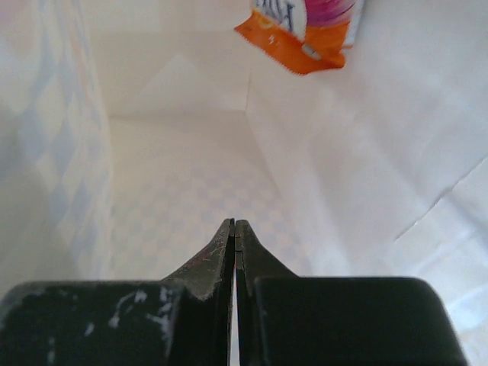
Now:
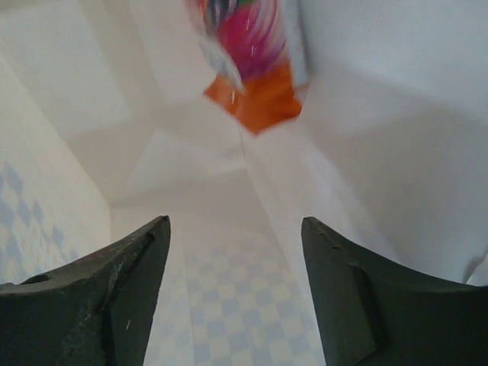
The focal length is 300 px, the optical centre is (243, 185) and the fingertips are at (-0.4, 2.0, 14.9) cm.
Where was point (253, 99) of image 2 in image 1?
[308, 45]
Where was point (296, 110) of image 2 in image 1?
[341, 63]
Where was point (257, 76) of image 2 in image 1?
[320, 26]
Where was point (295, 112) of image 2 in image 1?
[340, 64]
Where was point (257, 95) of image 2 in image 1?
[312, 42]
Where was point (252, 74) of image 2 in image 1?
[317, 22]
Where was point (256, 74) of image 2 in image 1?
[320, 23]
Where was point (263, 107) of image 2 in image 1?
[314, 53]
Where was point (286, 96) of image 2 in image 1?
[335, 49]
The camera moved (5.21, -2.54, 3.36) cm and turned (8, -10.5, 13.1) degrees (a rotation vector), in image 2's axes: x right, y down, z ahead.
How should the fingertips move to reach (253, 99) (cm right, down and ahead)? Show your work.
Match in image 1: (308, 45)
Lens distortion: small
With the camera's turn undone = (308, 45) rotated by (-8, 10.5, -13.1) degrees = (333, 71)
Parallax in x = 333 - 253 = 80 px
Pixels from centre = 333 - 243 = 90 px
Depth = (focal length * move right - pixels from centre * move ahead) / parallax = (300 * 5.21 - 90 * 3.36) / 80 = (1563 - 302.4) / 80 = 1260.6 / 80 = 15.8 cm
Right of the camera = (x - centre x) * depth / focal length = (253 - 243) * 15.8 / 300 = 0.5 cm
Down from the camera = (y - centre y) * depth / focal length = (99 - 185) * 15.8 / 300 = -4.5 cm
From the fingertips = (right, down, depth) - fingertips = (0.5, -4.5, 15.8) - (-0.4, 2.0, 14.9) = (0.9, -6.5, 0.9) cm
Between the fingers? no
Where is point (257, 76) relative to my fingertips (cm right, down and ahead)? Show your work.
Match in image 1: (320, 26)
Lens distortion: small
With the camera's turn undone = (320, 26) rotated by (-8, 10.5, -13.1) degrees = (340, 50)
Parallax in x = 340 - 257 = 83 px
Pixels from centre = 340 - 243 = 97 px
Depth = (focal length * move right - pixels from centre * move ahead) / parallax = (300 * 5.21 - 97 * 3.36) / 83 = (1563 - 325.92) / 83 = 1237.08 / 83 = 14.9 cm
Right of the camera = (x - centre x) * depth / focal length = (257 - 243) * 14.9 / 300 = 0.7 cm
Down from the camera = (y - centre y) * depth / focal length = (76 - 185) * 14.9 / 300 = -5.4 cm
From the fingertips = (right, down, depth) - fingertips = (0.7, -5.4, 14.9) - (-0.4, 2.0, 14.9) = (1.1, -7.4, 0.0) cm
Between the fingers? no
